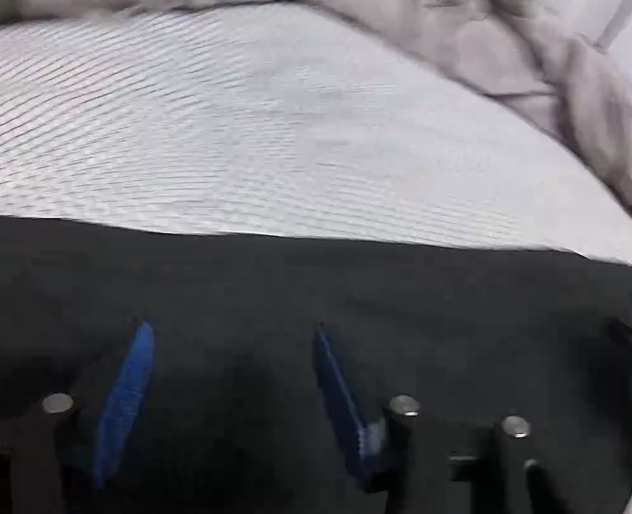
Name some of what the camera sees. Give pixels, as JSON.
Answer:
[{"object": "white textured mattress", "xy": [180, 115]}]

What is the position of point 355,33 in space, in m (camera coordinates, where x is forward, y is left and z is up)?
(0.492, -0.069, 0.310)

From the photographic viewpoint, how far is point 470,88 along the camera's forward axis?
0.520m

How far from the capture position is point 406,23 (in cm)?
49.6

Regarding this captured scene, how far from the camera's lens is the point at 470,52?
0.510m

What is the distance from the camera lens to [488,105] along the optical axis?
531 millimetres

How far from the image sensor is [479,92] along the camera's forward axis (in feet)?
1.715

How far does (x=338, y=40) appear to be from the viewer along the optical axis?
48.7 centimetres

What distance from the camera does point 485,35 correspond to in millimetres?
519

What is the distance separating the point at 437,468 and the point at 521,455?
0.020 metres

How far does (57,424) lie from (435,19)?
636 mm

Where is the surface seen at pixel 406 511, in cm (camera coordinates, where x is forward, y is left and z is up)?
(5.4, -1.7, -4.1)

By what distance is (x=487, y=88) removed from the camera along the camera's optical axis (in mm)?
518
